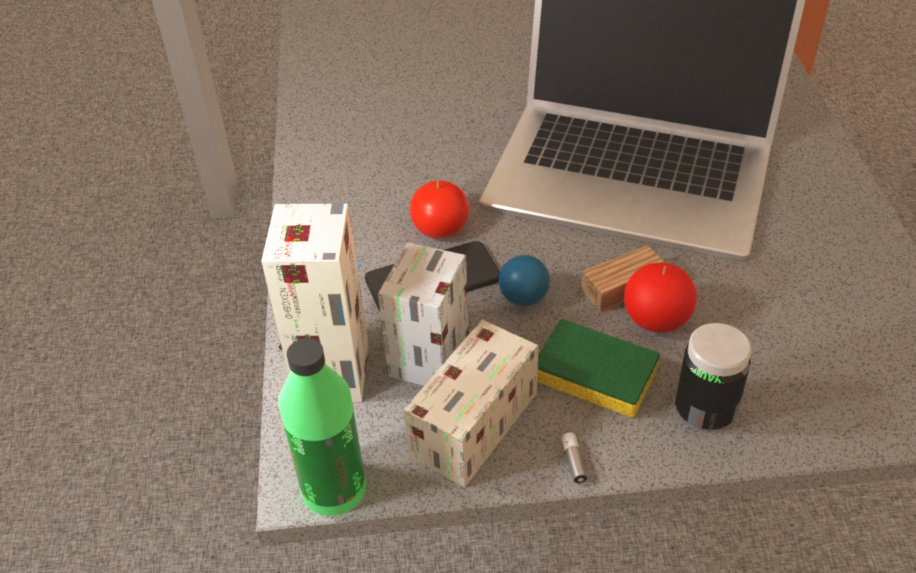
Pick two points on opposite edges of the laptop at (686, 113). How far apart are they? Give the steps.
True span ≈ 32.7 cm
Edge pixels: (528, 81), (774, 131)
Span in pixels = sqrt((774 - 528)^2 + (131 - 81)^2) = 251 px
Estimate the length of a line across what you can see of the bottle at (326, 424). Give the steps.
True span ≈ 6.0 cm
Edge pixels: (285, 433), (355, 419)
Span in pixels = sqrt((355 - 285)^2 + (433 - 419)^2) = 71 px
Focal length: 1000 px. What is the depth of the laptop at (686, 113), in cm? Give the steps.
Depth = focal length * true span / span in pixels = 1000 * 32.7 / 251 = 130.3 cm
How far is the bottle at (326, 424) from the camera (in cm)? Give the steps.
Depth = focal length * true span / span in pixels = 1000 * 6.0 / 71 = 84.5 cm
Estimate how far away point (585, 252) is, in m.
1.170
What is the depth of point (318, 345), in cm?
81.7
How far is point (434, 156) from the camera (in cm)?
130.8
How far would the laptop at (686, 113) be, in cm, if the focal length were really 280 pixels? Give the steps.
Depth = focal length * true span / span in pixels = 280 * 32.7 / 251 = 36.5 cm
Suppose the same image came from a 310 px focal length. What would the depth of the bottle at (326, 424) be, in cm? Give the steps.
Depth = focal length * true span / span in pixels = 310 * 6.0 / 71 = 26.2 cm
